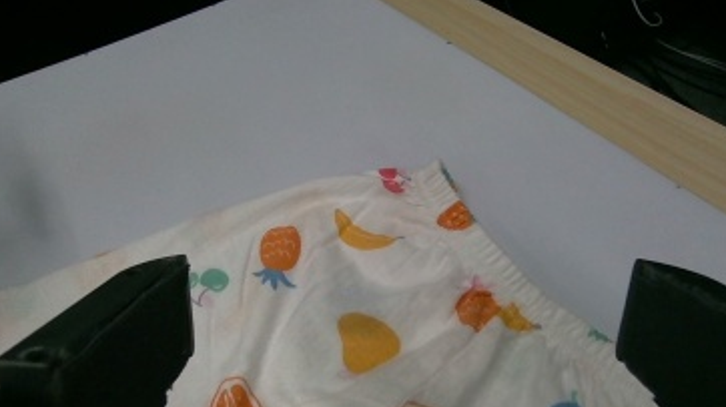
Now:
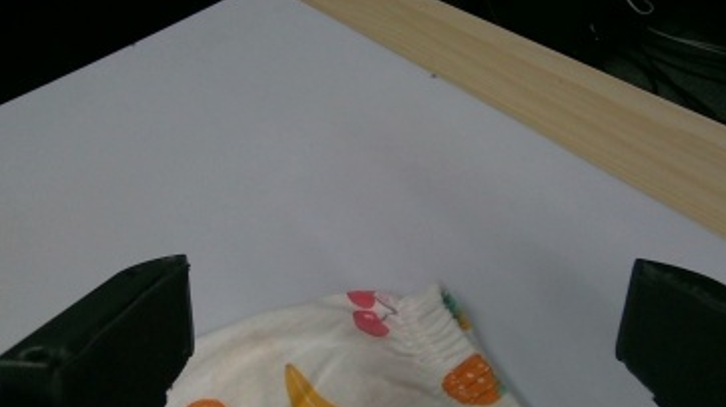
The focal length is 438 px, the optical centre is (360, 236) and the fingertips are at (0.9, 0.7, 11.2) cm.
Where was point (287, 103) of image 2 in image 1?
[335, 54]
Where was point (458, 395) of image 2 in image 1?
[446, 225]
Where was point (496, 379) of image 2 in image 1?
[471, 216]
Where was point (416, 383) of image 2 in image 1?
[419, 221]
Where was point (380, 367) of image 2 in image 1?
[397, 212]
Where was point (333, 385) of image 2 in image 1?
[366, 221]
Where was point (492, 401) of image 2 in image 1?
[467, 227]
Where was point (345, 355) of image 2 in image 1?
[375, 205]
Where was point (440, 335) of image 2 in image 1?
[437, 191]
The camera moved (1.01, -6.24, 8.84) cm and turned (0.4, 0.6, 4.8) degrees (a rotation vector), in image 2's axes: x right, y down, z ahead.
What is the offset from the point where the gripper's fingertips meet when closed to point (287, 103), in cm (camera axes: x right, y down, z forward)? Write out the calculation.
Match in image 1: (335, 54)
Lens distortion: small
Without the rotation = (335, 54) rotated by (-0.4, -0.6, -4.8) degrees = (315, 60)
Disparity in y = 60 - 103 = -43 px
Pixels from centre = 60 - 236 = -176 px
Depth = (focal length * move down - pixels from centre * move ahead) / disparity = (438 * (-6.24) - (-176) * 8.84) / (-43) = (-2733.12 - (-1555.84)) / (-43) = -1177.28 / (-43) = 27.4 cm
Right of the camera = (x - centre x) * depth / focal length = (287 - 360) * 27.4 / 438 = -4.6 cm
Down from the camera = (y - centre y) * depth / focal length = (103 - 236) * 27.4 / 438 = -8.3 cm
Offset = (right, down, depth) - fingertips = (-4.6, -8.3, 27.4) - (0.9, 0.7, 11.2) = (-5.5, -9.0, 16.2) cm
Would closing now pinch that exact spot? no
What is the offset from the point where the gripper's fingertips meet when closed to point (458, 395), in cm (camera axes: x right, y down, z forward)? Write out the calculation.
Match in image 1: (446, 225)
Lens distortion: small
Without the rotation = (446, 225) rotated by (-0.4, -0.6, -4.8) degrees = (440, 221)
Disparity in y = 221 - 395 = -174 px
Pixels from centre = 221 - 236 = -15 px
Depth = (focal length * move down - pixels from centre * move ahead) / disparity = (438 * (-6.24) - (-15) * 8.84) / (-174) = (-2733.12 - (-132.6)) / (-174) = -2600.52 / (-174) = 14.9 cm
Right of the camera = (x - centre x) * depth / focal length = (458 - 360) * 14.9 / 438 = 3.3 cm
Down from the camera = (y - centre y) * depth / focal length = (395 - 236) * 14.9 / 438 = 5.4 cm
Offset = (right, down, depth) - fingertips = (3.3, 5.4, 14.9) - (0.9, 0.7, 11.2) = (2.4, 4.7, 3.7) cm
Would closing now pinch that exact spot? no
